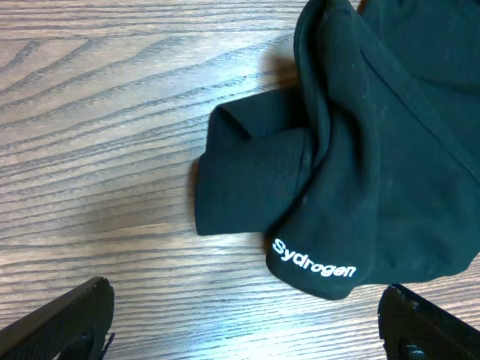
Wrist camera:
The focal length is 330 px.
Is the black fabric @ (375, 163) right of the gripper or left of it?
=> right
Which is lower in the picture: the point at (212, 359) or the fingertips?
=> the point at (212, 359)
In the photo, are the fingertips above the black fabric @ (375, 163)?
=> no
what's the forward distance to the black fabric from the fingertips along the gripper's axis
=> about 0.075 m
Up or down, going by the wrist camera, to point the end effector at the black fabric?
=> up
